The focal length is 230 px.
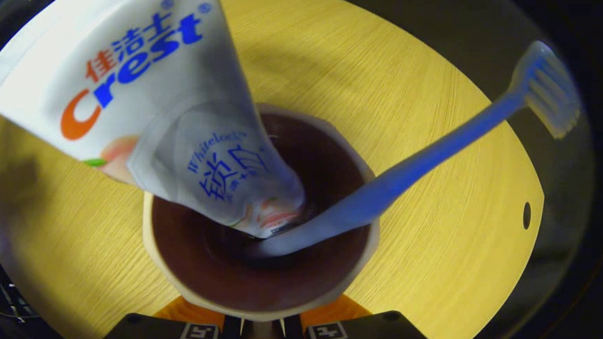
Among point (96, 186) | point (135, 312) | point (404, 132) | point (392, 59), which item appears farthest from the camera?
point (392, 59)

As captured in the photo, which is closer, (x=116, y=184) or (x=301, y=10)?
(x=116, y=184)

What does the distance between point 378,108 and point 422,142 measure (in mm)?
53

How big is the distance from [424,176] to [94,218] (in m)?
0.279

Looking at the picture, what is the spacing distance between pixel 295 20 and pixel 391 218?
0.258 m

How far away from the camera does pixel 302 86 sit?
0.180m

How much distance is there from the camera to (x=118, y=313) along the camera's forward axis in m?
0.096

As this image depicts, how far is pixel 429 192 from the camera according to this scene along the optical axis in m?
0.170

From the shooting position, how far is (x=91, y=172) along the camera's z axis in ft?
0.416

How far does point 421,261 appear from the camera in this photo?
15.0 cm

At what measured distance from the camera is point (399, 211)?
0.159 m

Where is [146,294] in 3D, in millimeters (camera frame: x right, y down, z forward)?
(-108, 107, 110)

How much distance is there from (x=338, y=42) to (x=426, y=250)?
244mm

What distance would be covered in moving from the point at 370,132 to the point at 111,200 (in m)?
0.217

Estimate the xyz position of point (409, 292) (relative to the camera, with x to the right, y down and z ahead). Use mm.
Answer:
(93, 109, 140)

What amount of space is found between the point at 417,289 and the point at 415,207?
0.079 metres

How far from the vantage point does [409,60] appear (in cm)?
22.0

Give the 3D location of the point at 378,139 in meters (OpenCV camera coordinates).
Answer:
(0.064, -0.027, 0.175)

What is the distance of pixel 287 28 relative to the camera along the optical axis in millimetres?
206

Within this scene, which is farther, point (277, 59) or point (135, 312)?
point (277, 59)

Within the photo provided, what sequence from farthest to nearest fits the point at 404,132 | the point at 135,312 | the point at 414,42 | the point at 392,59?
the point at 414,42
the point at 392,59
the point at 404,132
the point at 135,312

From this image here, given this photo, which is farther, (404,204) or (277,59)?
(277,59)

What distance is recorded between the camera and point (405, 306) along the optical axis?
13.6 cm
